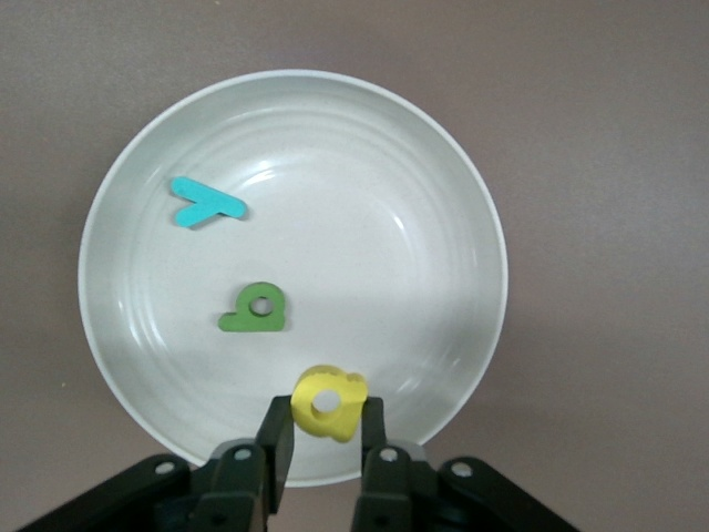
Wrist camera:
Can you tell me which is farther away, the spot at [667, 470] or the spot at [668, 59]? the spot at [667, 470]
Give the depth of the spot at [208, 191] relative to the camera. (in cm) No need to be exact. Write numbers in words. twenty centimetres
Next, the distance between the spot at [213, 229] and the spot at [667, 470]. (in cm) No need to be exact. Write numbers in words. thirty-one centimetres
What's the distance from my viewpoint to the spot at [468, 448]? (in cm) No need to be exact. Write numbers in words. twenty-five centimetres
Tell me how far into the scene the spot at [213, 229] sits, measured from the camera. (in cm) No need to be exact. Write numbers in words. twenty-one centimetres
